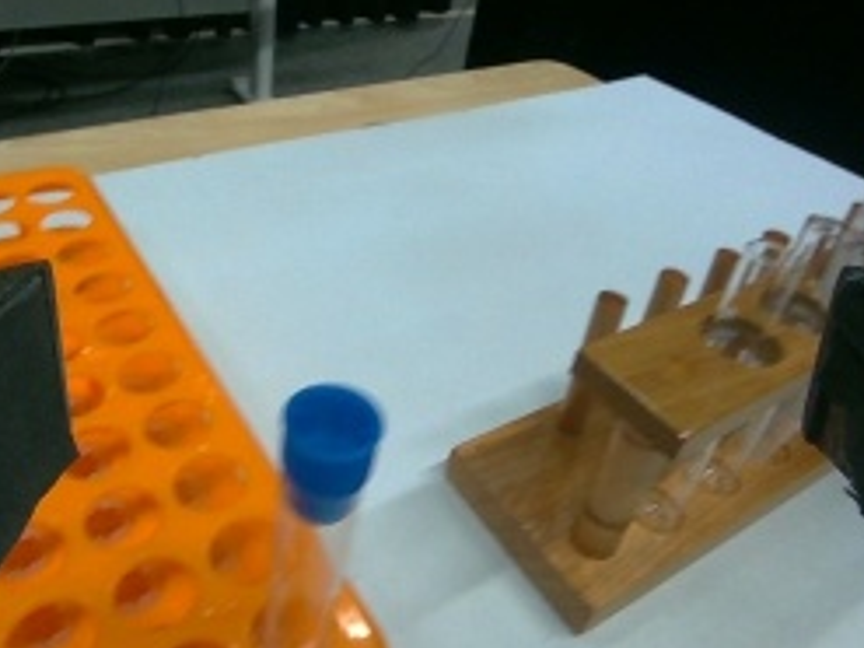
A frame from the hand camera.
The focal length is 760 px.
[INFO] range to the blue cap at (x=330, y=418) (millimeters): 122
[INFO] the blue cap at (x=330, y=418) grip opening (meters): 0.014
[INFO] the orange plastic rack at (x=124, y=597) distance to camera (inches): 6.7
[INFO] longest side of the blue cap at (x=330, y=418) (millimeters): 22
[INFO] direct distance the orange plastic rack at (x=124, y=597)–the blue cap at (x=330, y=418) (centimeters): 8.5
